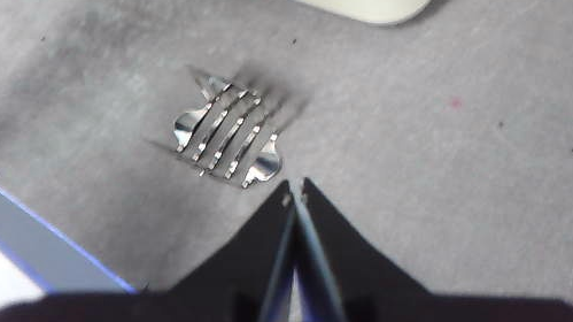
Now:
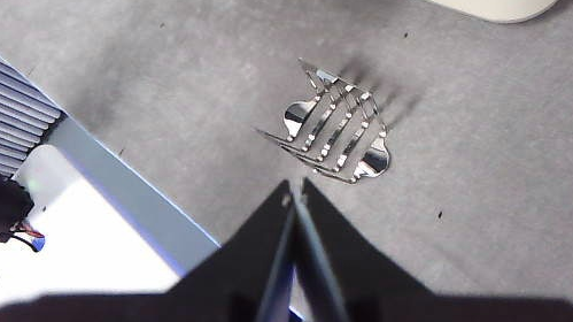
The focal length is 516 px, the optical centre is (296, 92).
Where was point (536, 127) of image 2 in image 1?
[415, 121]
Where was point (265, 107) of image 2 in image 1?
[154, 118]
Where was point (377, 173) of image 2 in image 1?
[267, 176]
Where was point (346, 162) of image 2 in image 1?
[237, 168]
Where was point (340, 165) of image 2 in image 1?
[231, 171]
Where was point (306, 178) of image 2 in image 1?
[196, 187]
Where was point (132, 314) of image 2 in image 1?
on the gripper
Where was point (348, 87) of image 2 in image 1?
[240, 93]
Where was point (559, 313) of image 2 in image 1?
on the gripper
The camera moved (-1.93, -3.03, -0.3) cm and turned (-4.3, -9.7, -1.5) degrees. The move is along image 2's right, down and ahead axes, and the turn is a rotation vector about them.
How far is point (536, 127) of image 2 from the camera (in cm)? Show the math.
Same point in image 1: (415, 121)
Lens distortion: small
Corrected for the turn = (415, 121) rotated by (4.3, 9.7, 1.5) degrees = (511, 87)
Shift in y = 87 - 127 = -40 px
Pixels from centre = 87 - 92 = -5 px
Depth = (focal length * move down - pixels from centre * move ahead) / shift = (516 * (-3.03) - (-5) * (-0.3)) / (-40) = (-1563.48 - 1.5) / (-40) = -1564.98 / (-40) = 39.1 cm
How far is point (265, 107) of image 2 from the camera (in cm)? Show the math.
Same point in image 1: (154, 118)
Lens distortion: small
Corrected for the turn = (154, 118) rotated by (4.3, 9.7, 1.5) degrees = (245, 76)
Shift in y = 76 - 107 = -31 px
Pixels from centre = 76 - 92 = -16 px
Depth = (focal length * move down - pixels from centre * move ahead) / shift = (516 * (-3.03) - (-16) * (-0.3)) / (-31) = (-1563.48 - 4.8) / (-31) = -1568.28 / (-31) = 50.6 cm
